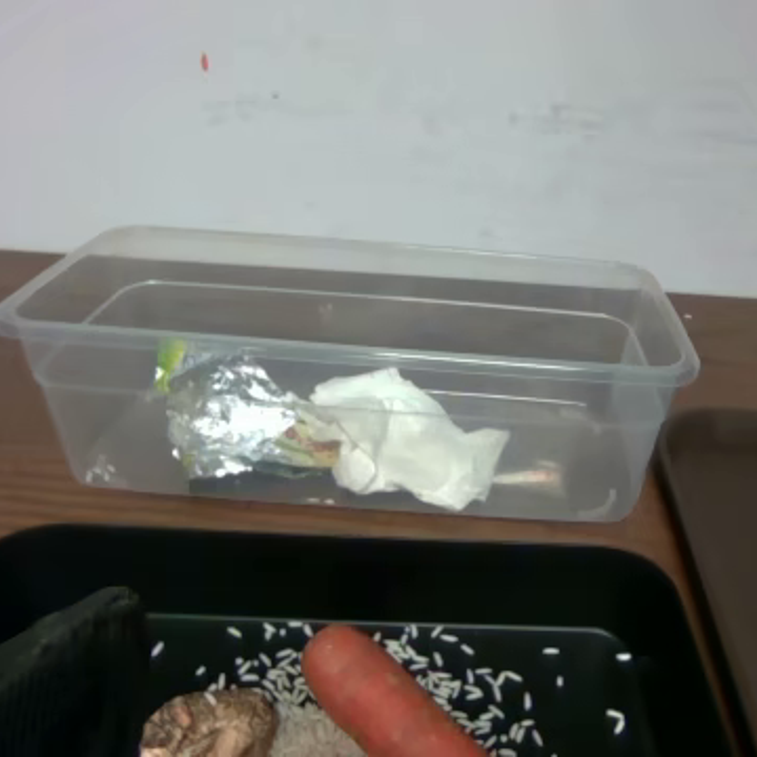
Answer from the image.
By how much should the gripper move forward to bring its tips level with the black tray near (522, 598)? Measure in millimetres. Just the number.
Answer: 147
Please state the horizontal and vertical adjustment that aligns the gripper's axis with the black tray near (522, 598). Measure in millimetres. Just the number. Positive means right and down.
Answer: (21, 137)
